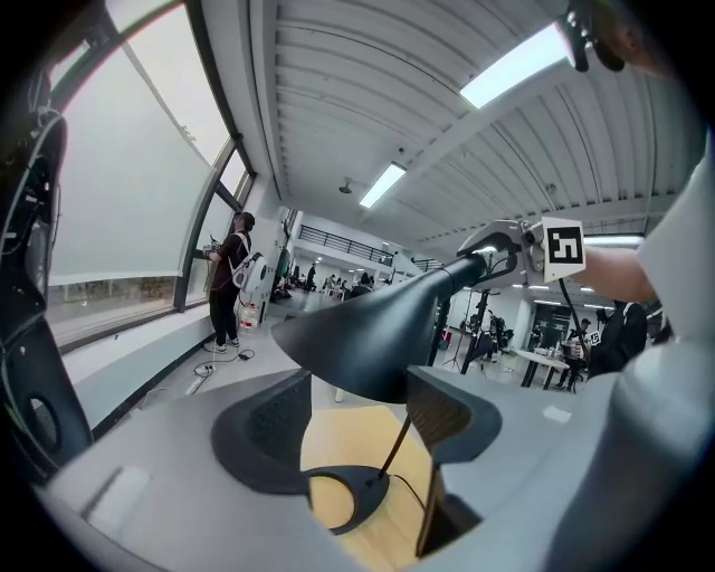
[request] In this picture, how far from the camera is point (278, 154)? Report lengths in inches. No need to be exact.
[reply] 81 inches
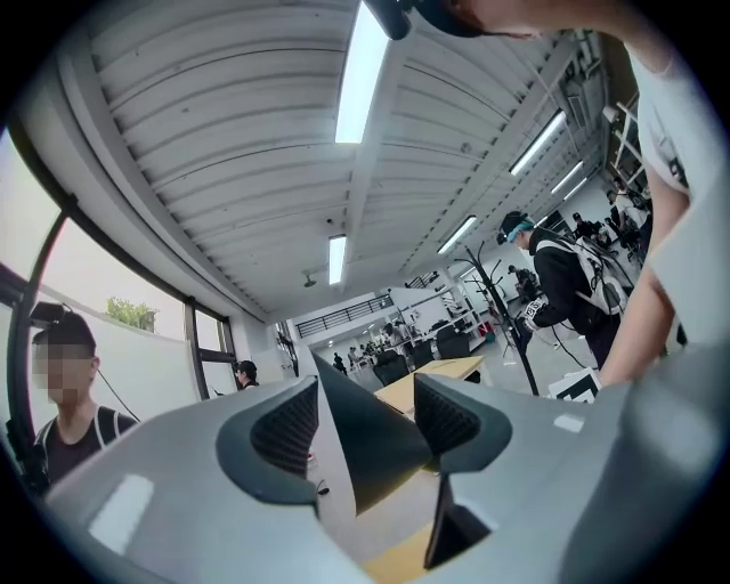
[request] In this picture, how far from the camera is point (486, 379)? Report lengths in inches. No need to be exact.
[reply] 58 inches
